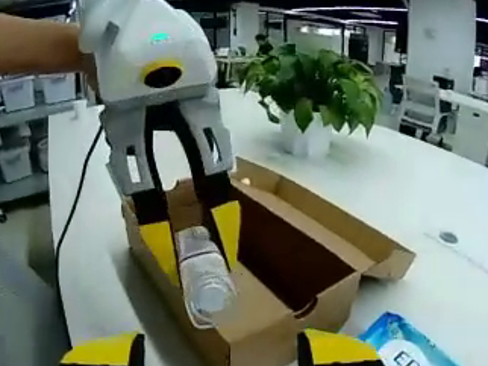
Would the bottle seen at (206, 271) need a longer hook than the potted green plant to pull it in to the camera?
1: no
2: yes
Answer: 1
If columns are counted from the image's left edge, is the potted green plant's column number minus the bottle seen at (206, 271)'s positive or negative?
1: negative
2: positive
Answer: 2
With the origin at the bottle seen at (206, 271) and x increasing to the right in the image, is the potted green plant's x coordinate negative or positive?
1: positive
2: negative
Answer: 1
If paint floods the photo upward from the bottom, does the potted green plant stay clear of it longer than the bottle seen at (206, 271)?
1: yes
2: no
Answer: 1
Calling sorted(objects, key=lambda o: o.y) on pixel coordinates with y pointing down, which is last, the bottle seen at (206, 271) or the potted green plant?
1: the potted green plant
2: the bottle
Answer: 2
